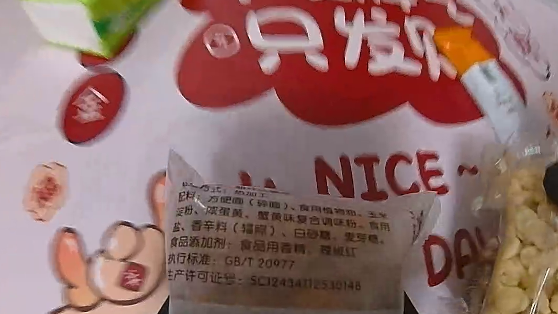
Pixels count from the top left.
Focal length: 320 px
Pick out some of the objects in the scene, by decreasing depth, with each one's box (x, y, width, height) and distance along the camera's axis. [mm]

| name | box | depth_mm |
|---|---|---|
| orange and white packet | [434, 27, 92, 116] | 211 |
| red and white snack packet | [24, 162, 44, 60] | 172 |

